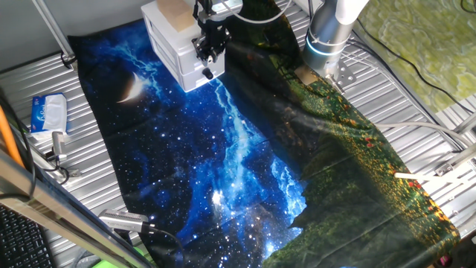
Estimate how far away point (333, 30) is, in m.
0.993
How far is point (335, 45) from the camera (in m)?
1.044
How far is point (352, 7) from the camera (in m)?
0.911
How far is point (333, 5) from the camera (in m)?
0.920
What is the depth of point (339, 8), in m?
0.909
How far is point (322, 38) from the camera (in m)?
1.032
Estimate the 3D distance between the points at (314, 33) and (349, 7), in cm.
15.7
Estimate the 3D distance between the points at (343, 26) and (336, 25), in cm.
2.0
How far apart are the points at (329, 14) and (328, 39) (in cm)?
8.5
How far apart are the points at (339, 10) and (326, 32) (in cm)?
9.5
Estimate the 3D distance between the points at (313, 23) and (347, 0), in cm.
16.8
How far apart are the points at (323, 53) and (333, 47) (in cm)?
3.9
